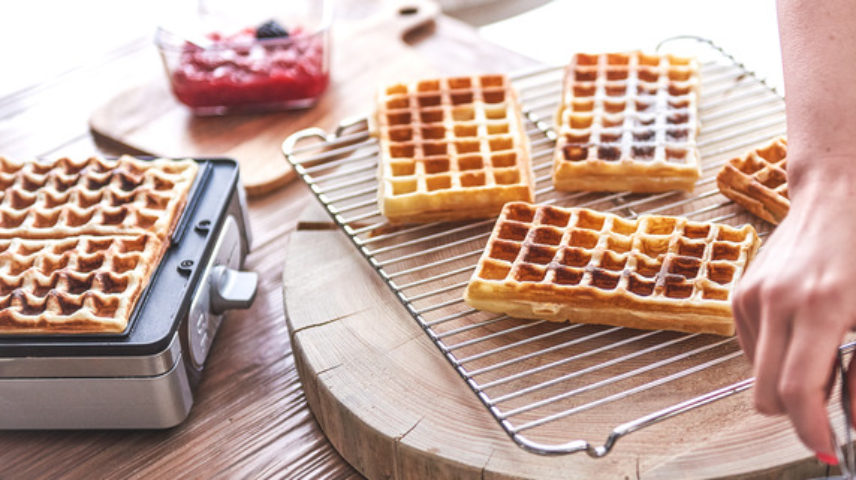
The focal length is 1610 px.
The real-world distance between the waffle at pixel (612,268) and the spot at (801,47) is approximately 0.210 m.
A string stretched from the metal cooling rack at pixel (564,355) to the spot at (475,432) would measure 0.088 m.
The distance separating the spot at (811,74) and the spot at (288,6) is roughly 0.606 m.
From where the picture was taken, the waffle at pixel (612,268) is about 0.994 m away.
The camera sees the metal cooling rack at a depth of 0.942 m.
Between the spot at (475,432) and the spot at (288,6), the greater distance from the camera belongs to the spot at (288,6).
